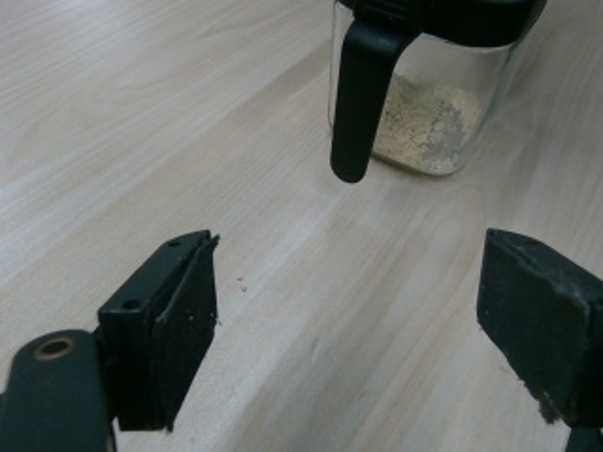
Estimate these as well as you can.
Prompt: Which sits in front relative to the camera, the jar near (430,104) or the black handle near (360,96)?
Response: black handle

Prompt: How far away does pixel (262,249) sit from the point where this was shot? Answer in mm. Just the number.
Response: 167

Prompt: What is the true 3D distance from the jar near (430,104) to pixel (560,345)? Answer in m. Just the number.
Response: 0.113

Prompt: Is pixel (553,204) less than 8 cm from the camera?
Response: no

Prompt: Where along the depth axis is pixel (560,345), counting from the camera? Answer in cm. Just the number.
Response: 7.0

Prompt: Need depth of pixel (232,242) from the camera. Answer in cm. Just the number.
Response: 17.0

